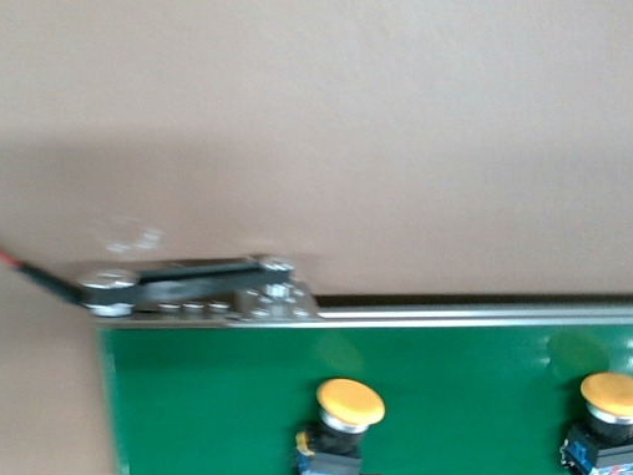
width across the yellow-capped button near (x=347, y=399) - 2.7cm
longest side of the yellow-capped button near (x=347, y=399) - 4.2cm
